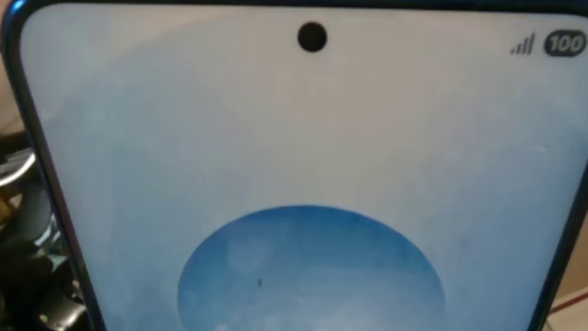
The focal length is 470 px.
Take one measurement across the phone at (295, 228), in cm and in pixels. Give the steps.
Real span ≈ 8.1 cm
Edges: (62, 228), (578, 228)
Apparent span = 578 − 62 = 516 px
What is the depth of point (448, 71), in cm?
6.1
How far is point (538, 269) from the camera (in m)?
0.075
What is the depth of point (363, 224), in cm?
7.3
